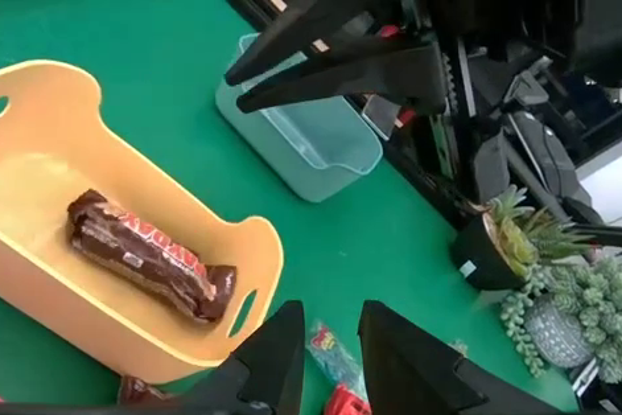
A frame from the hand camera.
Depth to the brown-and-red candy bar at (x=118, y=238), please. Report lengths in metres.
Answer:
0.216 metres.
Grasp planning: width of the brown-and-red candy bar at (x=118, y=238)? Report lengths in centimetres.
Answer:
3.0 centimetres.
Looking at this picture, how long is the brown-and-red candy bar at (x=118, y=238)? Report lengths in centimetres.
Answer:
9.4 centimetres.
